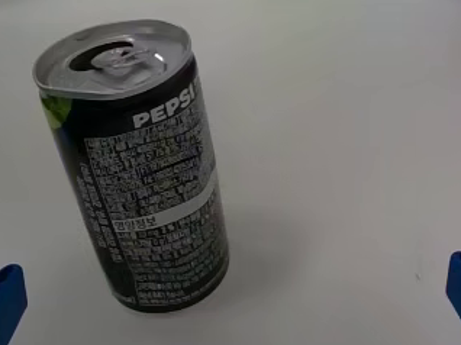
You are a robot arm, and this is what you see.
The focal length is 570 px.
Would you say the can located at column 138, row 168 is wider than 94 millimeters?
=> no
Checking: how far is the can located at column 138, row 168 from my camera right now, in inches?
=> approx. 7.4 inches
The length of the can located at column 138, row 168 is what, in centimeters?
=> approx. 11.3 centimeters
